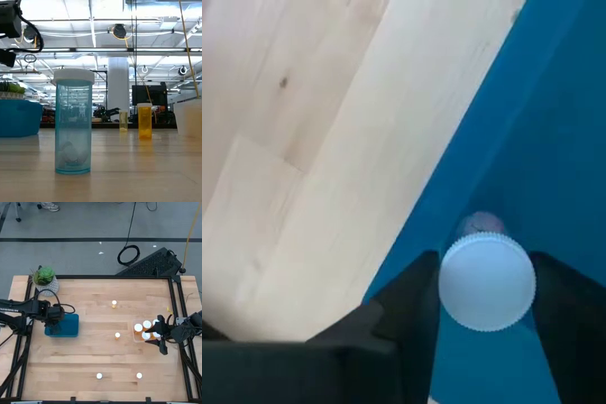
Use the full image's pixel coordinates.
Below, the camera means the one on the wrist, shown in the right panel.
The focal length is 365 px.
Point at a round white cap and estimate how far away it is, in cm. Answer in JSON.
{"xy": [486, 284], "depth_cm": 10.0}
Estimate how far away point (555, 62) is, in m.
0.156
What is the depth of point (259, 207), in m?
0.195
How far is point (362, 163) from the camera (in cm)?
18.1
